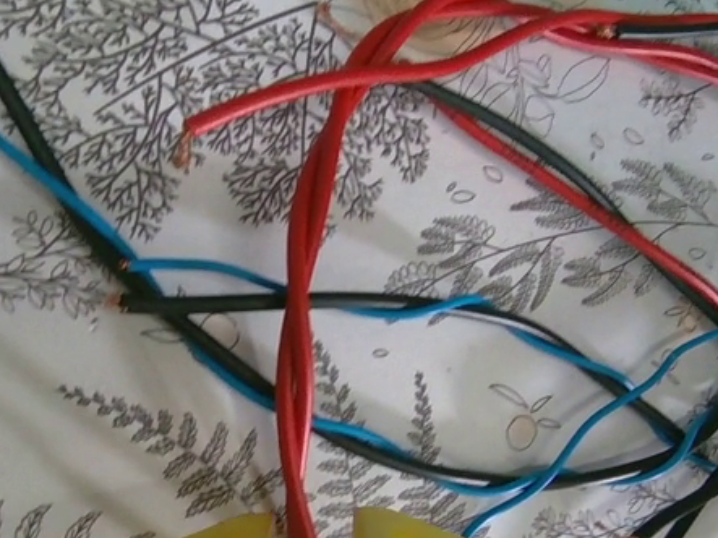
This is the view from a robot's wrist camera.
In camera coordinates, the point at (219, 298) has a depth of eleven centimetres.
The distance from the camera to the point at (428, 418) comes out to thirteen centimetres.
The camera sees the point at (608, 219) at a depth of fifteen centimetres.
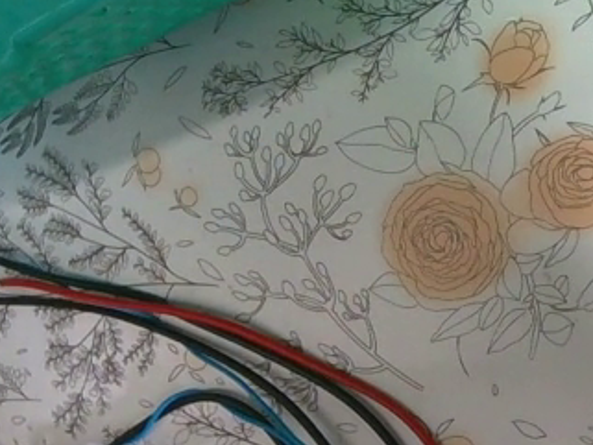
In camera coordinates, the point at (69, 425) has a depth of twenty-eight centimetres.
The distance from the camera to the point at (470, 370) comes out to twenty-one centimetres.
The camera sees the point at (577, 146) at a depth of nineteen centimetres.
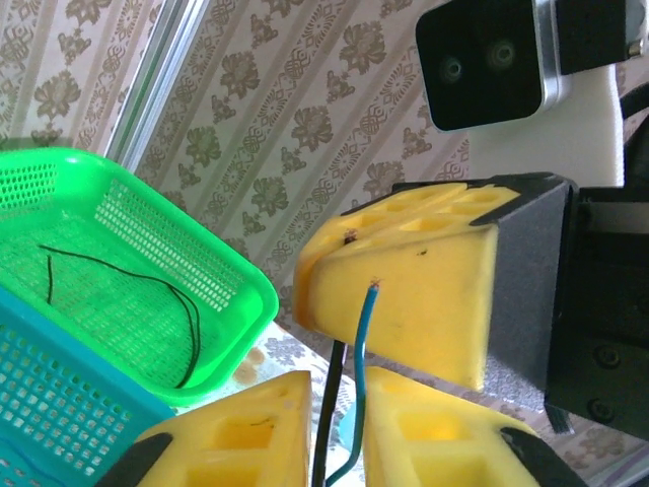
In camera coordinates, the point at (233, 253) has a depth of fifty-eight centimetres.
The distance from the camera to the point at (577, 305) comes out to eleven centimetres.
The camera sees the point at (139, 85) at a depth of sixty-two centimetres.
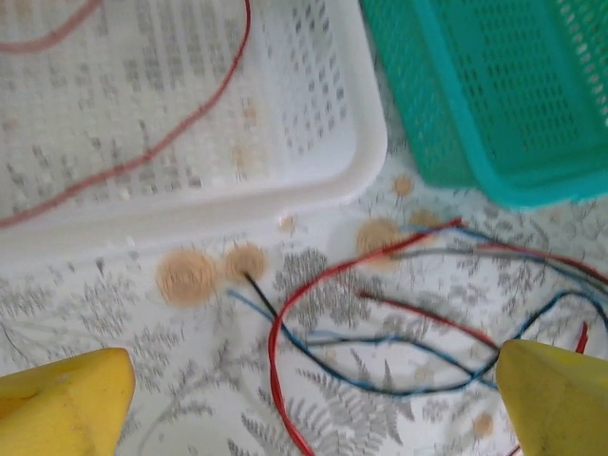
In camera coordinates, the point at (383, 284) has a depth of twenty-nine centimetres.
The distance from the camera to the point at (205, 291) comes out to twenty-six centimetres.
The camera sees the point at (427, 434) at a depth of twenty-eight centimetres.
